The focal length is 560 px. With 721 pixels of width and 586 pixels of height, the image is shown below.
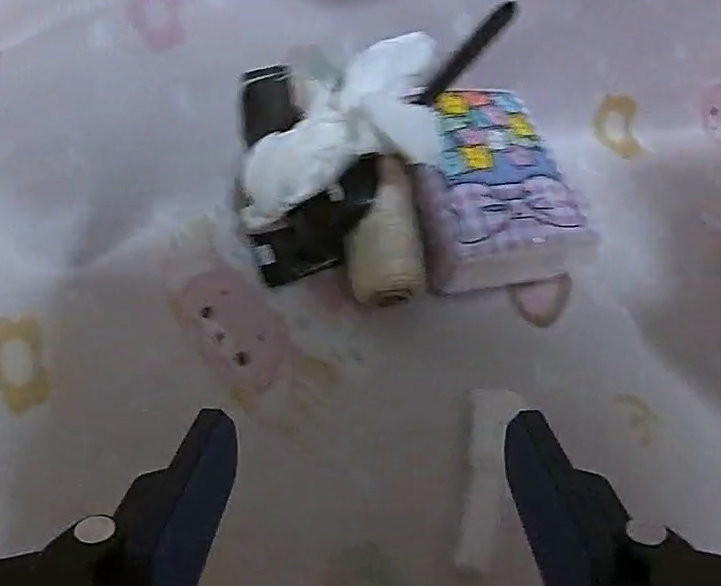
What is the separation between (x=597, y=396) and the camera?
163 mm

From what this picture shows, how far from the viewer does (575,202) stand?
0.174 metres

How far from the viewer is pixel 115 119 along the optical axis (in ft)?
0.552

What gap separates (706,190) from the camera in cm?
22.2

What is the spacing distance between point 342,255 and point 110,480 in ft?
0.330

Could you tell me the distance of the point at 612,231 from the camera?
0.205m

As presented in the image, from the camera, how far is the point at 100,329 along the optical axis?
0.173 m

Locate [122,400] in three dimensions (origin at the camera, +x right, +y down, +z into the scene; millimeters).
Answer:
(-73, 33, 160)

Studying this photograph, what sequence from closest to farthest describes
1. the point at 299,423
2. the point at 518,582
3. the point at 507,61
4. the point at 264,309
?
the point at 518,582 < the point at 299,423 < the point at 264,309 < the point at 507,61

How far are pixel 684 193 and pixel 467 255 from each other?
133mm

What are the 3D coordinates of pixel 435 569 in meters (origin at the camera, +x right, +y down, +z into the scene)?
(0.019, 0.072, 0.134)

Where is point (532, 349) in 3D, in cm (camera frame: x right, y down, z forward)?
(5.5, 1.8, 17.4)

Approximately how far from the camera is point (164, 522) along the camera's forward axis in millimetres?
78

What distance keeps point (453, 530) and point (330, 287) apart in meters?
0.087

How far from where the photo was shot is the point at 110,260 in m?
0.186

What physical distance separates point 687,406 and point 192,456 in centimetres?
15.2

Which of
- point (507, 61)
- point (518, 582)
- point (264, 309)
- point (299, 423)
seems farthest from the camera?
point (507, 61)

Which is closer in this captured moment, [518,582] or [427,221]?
[518,582]

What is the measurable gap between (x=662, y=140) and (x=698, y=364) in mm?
125

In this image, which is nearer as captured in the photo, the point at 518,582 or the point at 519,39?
the point at 518,582

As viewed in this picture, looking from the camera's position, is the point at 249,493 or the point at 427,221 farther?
the point at 427,221

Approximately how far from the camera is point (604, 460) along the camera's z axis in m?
0.151

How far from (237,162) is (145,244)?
0.147 ft
